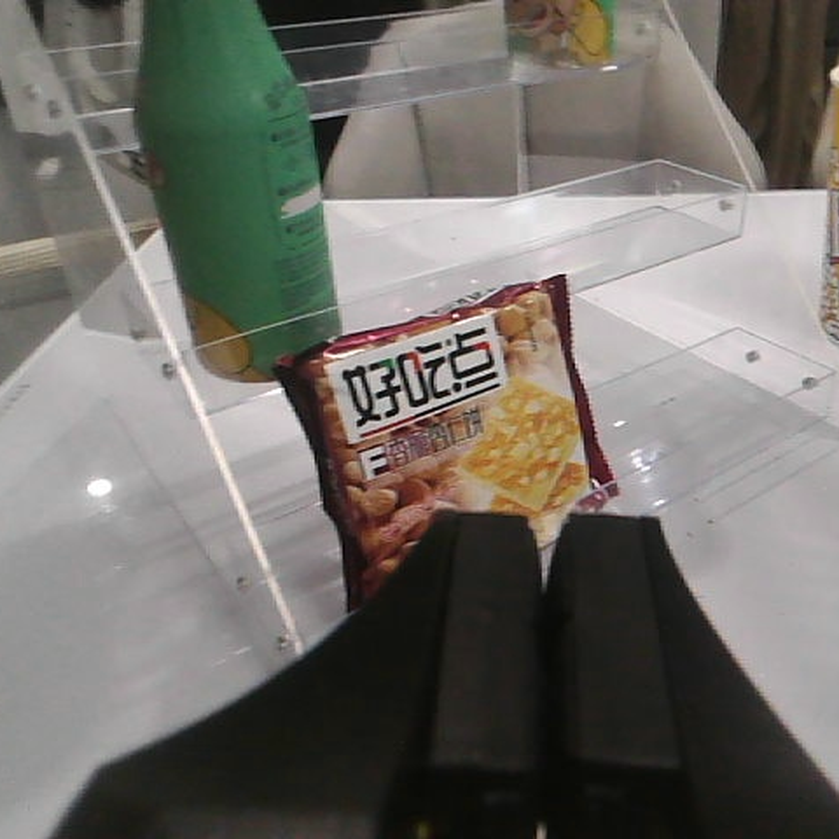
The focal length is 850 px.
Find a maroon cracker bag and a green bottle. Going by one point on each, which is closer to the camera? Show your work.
Maroon cracker bag: pixel (455, 409), depth ≈ 37.2 cm
Green bottle: pixel (222, 114), depth ≈ 31.9 cm
Compare the depths: 31.9 < 37.2
Closer: green bottle
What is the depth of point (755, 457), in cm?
49.8
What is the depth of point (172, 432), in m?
0.531
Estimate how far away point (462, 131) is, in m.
1.005
